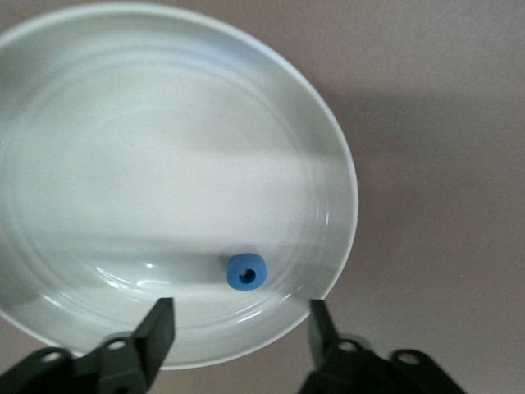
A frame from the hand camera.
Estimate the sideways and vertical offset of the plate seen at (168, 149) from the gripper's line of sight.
0.037 meters left, then 0.084 meters up

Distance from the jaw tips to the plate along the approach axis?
0.006 meters

